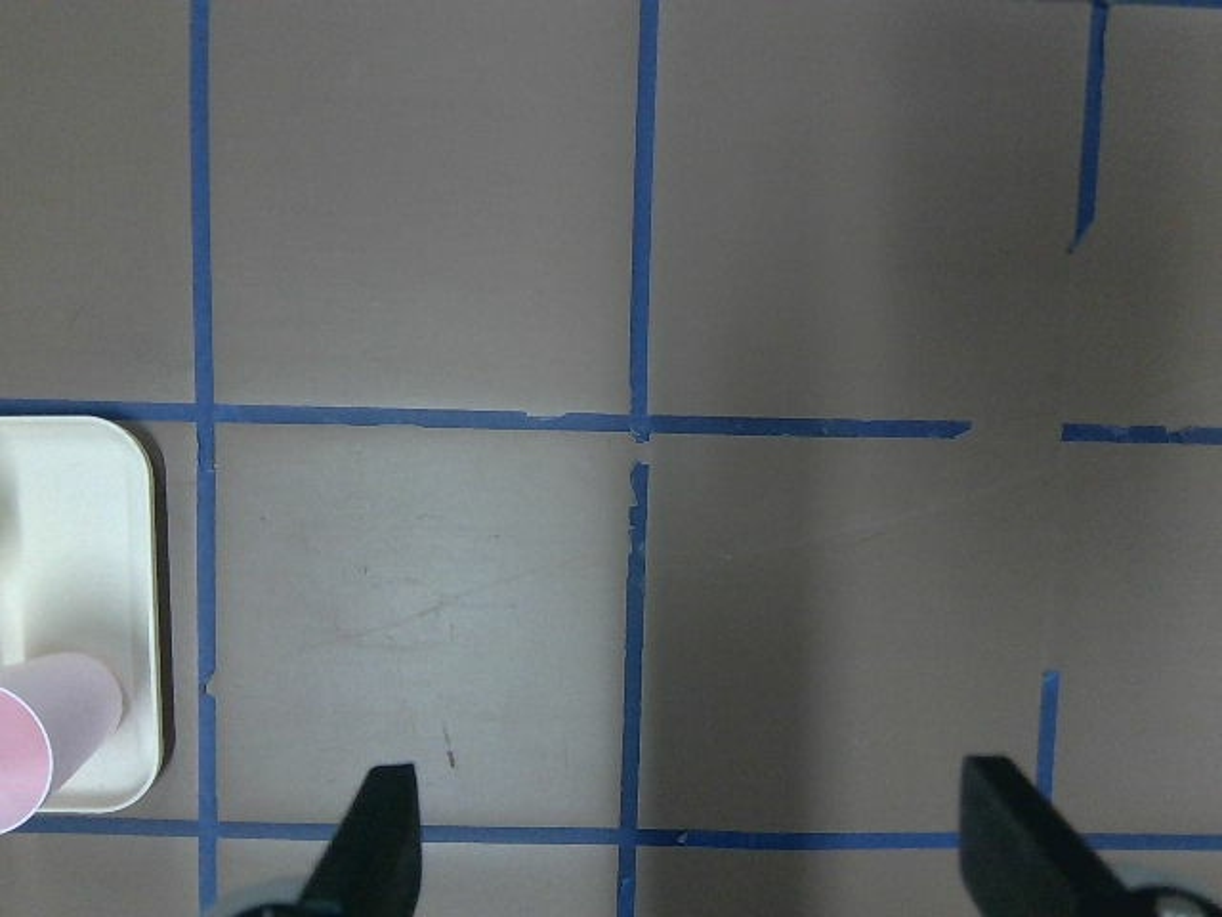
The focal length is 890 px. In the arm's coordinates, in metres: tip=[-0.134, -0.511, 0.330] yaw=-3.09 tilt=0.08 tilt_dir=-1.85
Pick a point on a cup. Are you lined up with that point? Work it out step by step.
Cup: at (62, 698)
Where the gripper would land: (628, 541)
Gap right in the picture ≈ -0.287 m
Gap up in the picture ≈ -0.067 m
Picture right, in the arm's axes = (cos(yaw), sin(yaw)) = (cos(-3.09), sin(-3.09)) = (-0.999, -0.052)
Picture up, in the arm's axes = (-sin(yaw), cos(yaw)) = (0.052, -0.999)
Move = gap right × picture right + gap up × picture up = -0.287 × (-0.999, -0.052) + (-0.067) × (0.052, -0.999) = (0.283, 0.082) m
Goal = tip + move = (-0.134, -0.511) + (0.283, 0.082) = (0.149, -0.429) m
Distance to move = √(0.283² + 0.082²) = 0.295 m
Lined up (within 0.02 m)? 0.295 ≥ 0.02, so no
